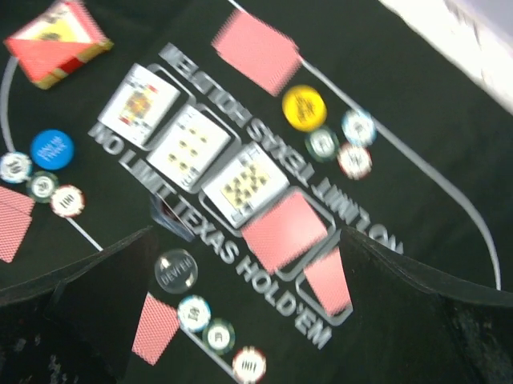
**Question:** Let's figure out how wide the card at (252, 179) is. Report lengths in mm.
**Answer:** I'd say 88 millimetres.

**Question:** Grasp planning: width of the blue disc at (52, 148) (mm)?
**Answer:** I'd put it at 54 millimetres.

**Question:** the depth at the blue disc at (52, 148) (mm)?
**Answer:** Close to 388 millimetres.

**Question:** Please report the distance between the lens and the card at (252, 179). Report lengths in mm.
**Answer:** Maybe 387 millimetres.

